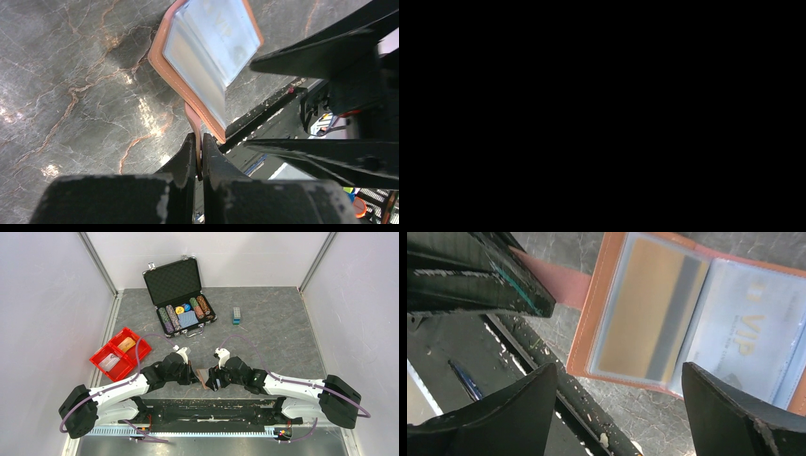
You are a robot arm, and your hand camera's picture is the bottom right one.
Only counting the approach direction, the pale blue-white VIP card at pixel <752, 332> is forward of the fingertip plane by 0.030 m.
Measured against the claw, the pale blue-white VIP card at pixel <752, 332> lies right.
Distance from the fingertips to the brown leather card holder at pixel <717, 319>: 0.075 m.
